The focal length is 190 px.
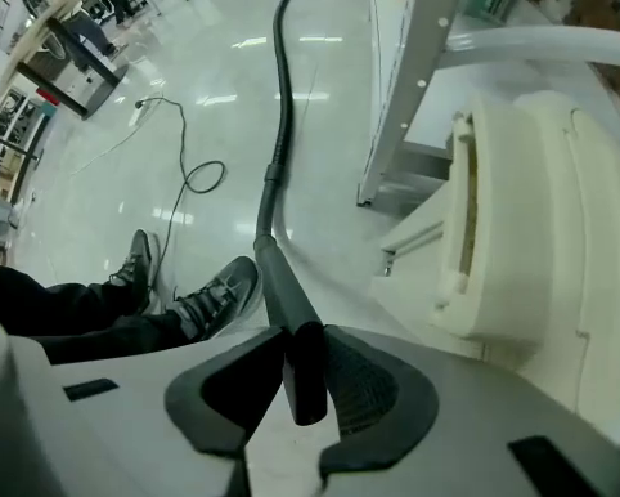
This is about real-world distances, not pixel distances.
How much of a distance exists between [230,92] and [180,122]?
23.0 centimetres

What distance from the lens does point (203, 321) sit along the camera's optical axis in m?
0.366

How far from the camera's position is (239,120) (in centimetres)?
53.8

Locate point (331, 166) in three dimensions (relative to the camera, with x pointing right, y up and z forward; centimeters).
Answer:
(5.7, 21.4, 48.4)

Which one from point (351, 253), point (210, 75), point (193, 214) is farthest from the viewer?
point (210, 75)

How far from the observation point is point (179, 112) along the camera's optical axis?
587 mm

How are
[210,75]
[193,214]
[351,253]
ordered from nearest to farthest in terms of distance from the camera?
[351,253] → [193,214] → [210,75]

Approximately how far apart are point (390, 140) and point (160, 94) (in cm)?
111.5

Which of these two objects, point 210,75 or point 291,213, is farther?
point 210,75

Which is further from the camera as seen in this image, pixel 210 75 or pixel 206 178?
pixel 210 75

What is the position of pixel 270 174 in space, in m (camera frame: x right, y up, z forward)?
(-0.098, 0.184, 0.460)

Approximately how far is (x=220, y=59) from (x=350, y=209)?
36.39 inches

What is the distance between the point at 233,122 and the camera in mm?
540

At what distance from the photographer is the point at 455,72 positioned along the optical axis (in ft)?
0.930

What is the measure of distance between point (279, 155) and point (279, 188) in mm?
90

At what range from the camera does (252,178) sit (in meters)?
0.506

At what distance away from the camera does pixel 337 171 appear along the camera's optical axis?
1.576 feet

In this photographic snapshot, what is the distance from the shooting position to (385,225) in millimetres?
453

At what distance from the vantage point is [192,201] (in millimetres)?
522

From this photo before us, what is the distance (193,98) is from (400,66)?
0.861 meters

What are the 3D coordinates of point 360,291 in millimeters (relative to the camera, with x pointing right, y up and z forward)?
(117, -100, 443)

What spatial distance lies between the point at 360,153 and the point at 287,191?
0.728 feet

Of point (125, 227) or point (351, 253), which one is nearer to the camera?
point (351, 253)
